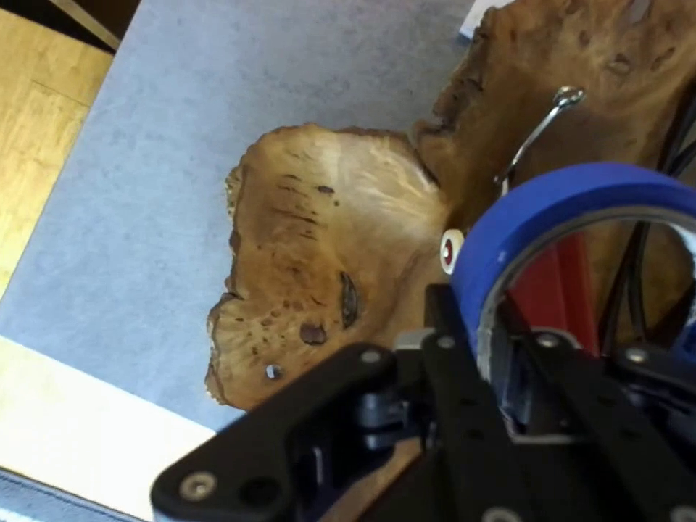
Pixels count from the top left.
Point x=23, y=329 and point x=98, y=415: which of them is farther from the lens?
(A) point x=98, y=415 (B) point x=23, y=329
A
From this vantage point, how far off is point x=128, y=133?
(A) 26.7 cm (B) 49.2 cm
A
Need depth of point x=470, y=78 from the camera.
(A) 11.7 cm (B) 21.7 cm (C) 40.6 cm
B
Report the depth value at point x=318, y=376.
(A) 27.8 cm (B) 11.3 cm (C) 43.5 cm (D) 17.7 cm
B
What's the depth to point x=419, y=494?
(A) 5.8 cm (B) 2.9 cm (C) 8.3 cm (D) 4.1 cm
C
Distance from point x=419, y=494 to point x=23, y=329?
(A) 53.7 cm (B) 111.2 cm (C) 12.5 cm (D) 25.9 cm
D
